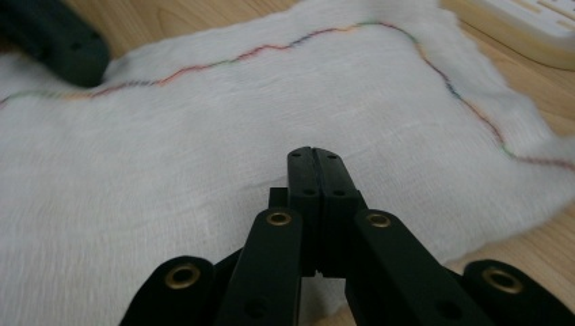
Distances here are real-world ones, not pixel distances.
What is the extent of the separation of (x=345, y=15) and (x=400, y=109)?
7.5 cm

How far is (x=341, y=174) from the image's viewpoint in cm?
8.4

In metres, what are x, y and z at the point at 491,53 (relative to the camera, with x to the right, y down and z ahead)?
(0.110, -0.059, 0.158)

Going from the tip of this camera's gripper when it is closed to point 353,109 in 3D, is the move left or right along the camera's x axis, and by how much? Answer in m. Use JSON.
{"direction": "right", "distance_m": 0.022}

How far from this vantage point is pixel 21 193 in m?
0.109

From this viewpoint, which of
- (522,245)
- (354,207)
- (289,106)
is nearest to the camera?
(354,207)

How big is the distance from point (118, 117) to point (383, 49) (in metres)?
0.137

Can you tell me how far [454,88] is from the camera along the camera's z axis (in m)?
0.144

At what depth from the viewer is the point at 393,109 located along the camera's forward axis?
13.7 centimetres

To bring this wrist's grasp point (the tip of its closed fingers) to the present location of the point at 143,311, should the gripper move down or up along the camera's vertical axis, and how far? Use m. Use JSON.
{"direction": "down", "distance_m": 0.016}

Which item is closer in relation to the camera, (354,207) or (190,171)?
(354,207)

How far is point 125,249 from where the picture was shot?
10.1 cm

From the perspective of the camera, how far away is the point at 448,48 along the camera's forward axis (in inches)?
6.28

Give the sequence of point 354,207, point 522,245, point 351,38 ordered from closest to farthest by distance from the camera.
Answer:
point 354,207 < point 522,245 < point 351,38

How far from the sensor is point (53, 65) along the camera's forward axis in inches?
5.00

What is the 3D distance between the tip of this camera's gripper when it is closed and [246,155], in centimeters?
2.9

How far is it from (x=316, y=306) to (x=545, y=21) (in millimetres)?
179

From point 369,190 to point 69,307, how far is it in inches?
4.27

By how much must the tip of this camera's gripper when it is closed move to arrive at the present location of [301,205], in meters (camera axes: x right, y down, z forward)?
(-0.005, 0.004, -0.038)

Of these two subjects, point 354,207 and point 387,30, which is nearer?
point 354,207

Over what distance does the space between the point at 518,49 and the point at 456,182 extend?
96 mm

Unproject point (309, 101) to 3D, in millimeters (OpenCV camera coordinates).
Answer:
(11, -29, 139)

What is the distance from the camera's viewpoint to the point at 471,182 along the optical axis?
0.387ft

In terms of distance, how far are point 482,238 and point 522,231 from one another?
0.053 ft

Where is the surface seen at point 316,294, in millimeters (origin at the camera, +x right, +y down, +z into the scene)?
(9, 39, 88)

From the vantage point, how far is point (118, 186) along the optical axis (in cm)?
11.3

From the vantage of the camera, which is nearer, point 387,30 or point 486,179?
point 486,179
